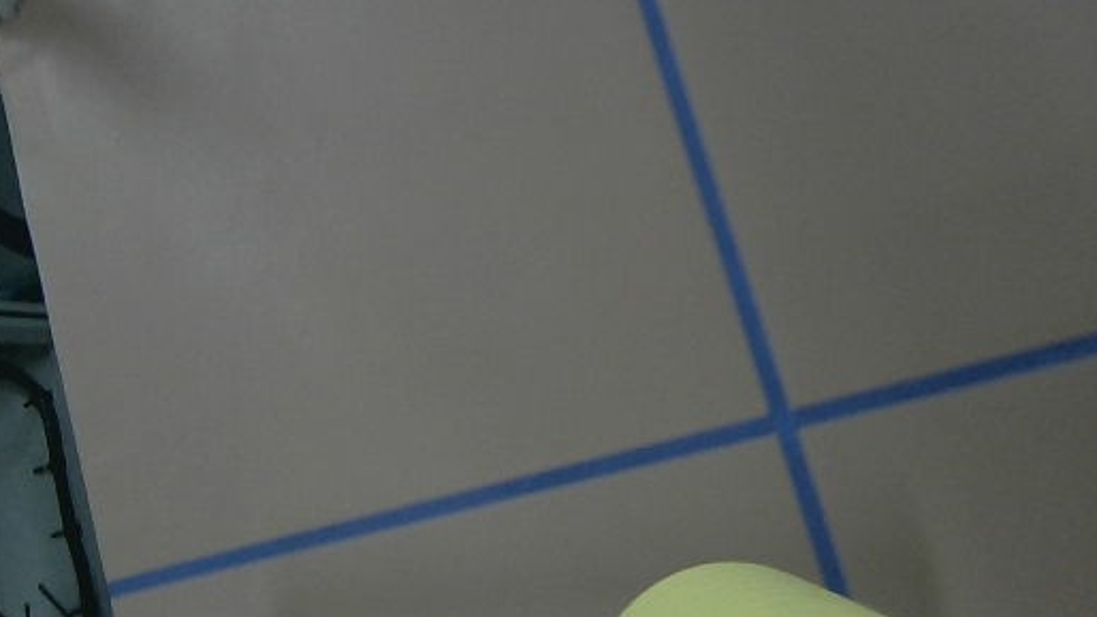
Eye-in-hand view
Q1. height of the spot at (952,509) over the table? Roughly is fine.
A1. approx. 0 centimetres

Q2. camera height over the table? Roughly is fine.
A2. approx. 50 centimetres

